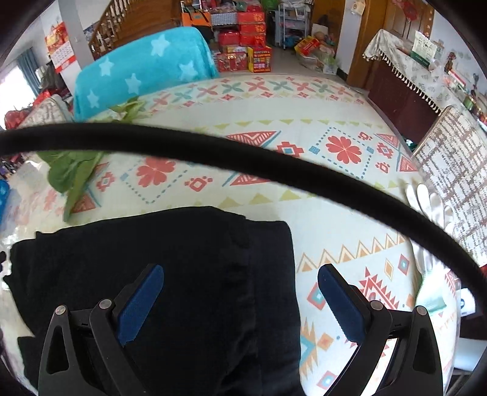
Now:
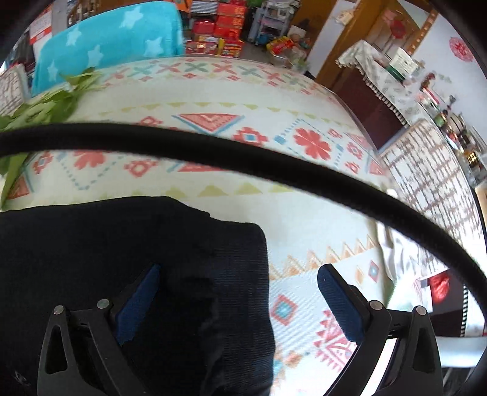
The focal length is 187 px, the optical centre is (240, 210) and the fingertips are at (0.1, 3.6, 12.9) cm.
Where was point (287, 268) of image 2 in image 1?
[322, 260]
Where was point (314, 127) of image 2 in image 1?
[344, 133]
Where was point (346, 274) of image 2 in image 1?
[375, 268]
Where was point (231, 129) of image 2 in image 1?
[271, 144]
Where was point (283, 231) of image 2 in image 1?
[319, 228]
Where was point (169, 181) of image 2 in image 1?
[224, 193]
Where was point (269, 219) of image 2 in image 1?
[306, 219]
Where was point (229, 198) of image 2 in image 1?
[273, 204]
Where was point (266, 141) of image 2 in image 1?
[302, 153]
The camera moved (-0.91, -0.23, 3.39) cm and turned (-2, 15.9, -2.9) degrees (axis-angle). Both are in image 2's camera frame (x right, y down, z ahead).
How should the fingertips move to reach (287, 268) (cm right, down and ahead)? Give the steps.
Match in image 1: (322, 260)
Lens distortion: too large to triangulate
Depth ~ 13.7 cm
Right of the camera ~ 3.6 cm
Down from the camera ~ 4.5 cm
From the fingertips = (right, down, depth) - fingertips = (3.6, 4.5, 13.7) - (0.1, 3.6, 12.9) = (3.5, 0.9, 0.8) cm
Is that point where the fingertips would close? maybe
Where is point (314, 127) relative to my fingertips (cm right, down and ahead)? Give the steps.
Match in image 1: (344, 133)
Lens distortion: too large to triangulate
Depth ~ 22.7 cm
Right of the camera ~ 10.2 cm
Down from the camera ~ -11.4 cm
From the fingertips = (right, down, depth) - fingertips = (10.2, -11.4, 22.7) - (0.1, 3.6, 12.9) = (10.1, -15.0, 9.8) cm
Is that point where the fingertips would close? no
